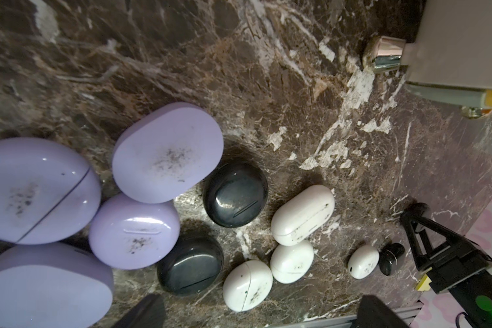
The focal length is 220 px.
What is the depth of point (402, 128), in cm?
24.7
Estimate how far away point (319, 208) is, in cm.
19.5
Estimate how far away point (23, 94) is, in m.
0.099
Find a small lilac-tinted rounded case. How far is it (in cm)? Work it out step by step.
Pixel: (167, 150)
Edge pixels: (117, 184), (215, 121)
Size in pixels = √((215 - 117)² + (184 - 121)²) = 117 px
True size ≈ 5.7 cm
Depth = focal length × true size / size in pixels = 220 × 5.7 / 117 = 10.7 cm
